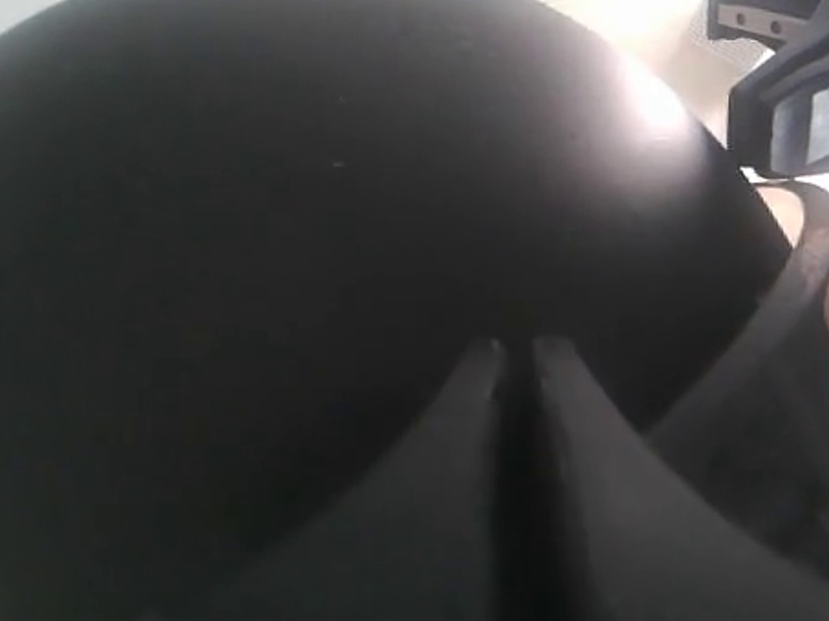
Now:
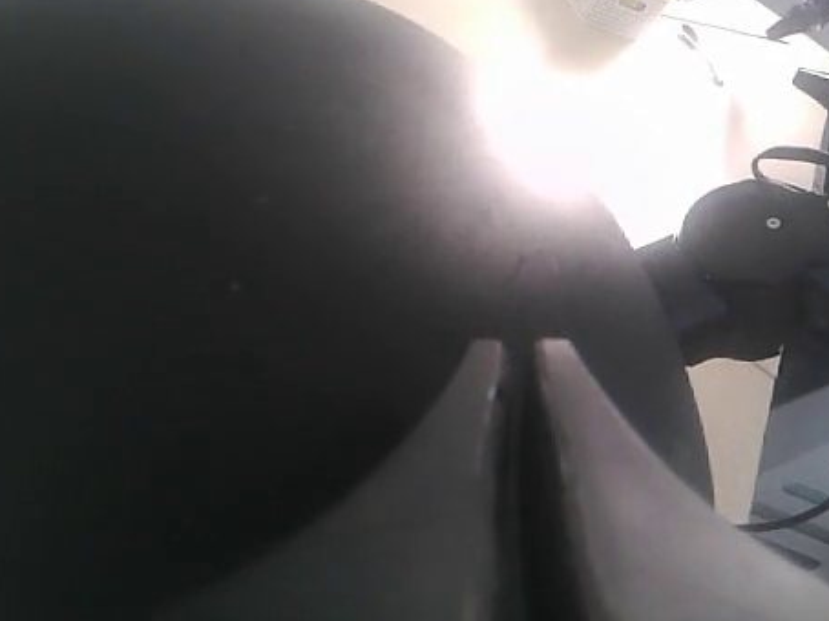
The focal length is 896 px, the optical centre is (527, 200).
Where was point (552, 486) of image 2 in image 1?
on the gripper
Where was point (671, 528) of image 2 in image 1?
on the gripper
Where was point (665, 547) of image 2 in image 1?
on the gripper
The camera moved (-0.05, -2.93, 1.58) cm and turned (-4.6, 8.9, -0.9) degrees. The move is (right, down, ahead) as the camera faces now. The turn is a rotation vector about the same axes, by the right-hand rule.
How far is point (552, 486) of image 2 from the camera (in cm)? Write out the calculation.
Match in image 1: it moves with the camera, so can't triangulate
Depth by eye ~ 8.7 cm
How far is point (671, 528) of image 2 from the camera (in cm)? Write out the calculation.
Match in image 1: it moves with the camera, so can't triangulate
Depth by eye ~ 7.1 cm
